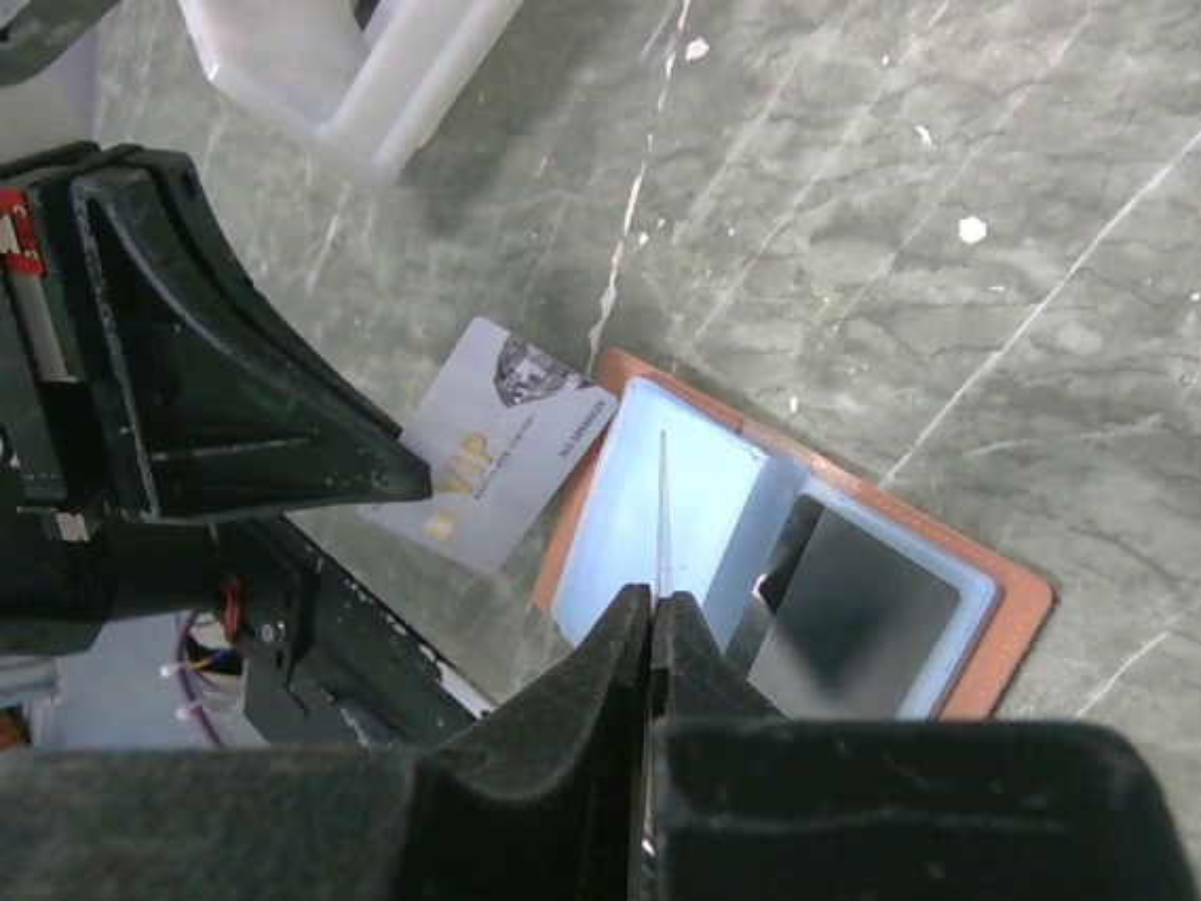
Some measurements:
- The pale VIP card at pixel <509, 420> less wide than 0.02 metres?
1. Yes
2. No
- 2. No
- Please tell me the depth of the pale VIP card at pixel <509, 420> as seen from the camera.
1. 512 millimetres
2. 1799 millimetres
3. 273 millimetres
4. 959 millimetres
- 3. 273 millimetres
